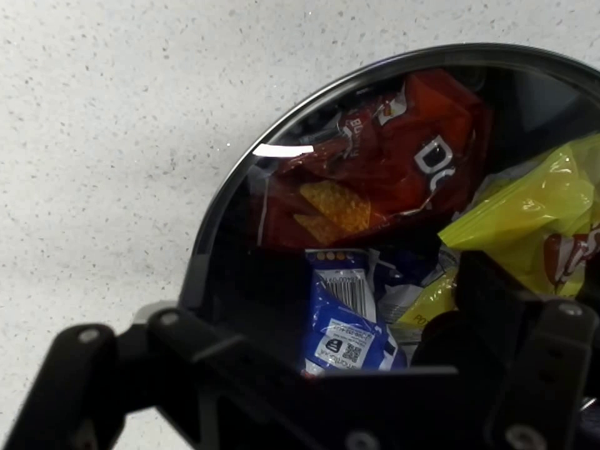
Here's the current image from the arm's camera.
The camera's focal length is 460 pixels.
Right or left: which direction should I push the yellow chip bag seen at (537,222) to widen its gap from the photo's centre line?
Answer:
right
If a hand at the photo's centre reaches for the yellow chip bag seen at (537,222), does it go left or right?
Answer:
right
